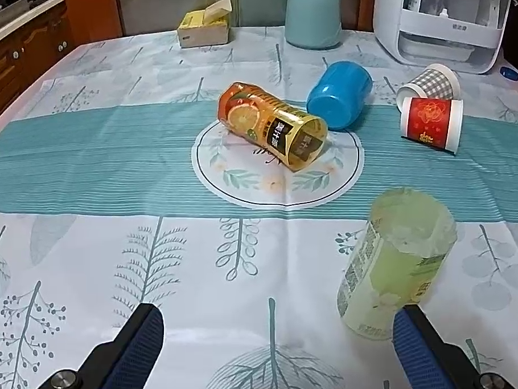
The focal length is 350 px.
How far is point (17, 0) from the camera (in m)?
1.228
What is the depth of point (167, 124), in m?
0.445
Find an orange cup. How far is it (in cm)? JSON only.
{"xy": [274, 126], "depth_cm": 35.3}
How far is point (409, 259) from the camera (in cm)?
18.1
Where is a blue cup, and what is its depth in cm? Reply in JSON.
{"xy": [340, 102], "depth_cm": 39.6}
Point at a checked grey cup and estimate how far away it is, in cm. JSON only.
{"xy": [428, 88], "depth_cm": 42.3}
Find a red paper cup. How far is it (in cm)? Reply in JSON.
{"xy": [431, 119], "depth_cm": 37.8}
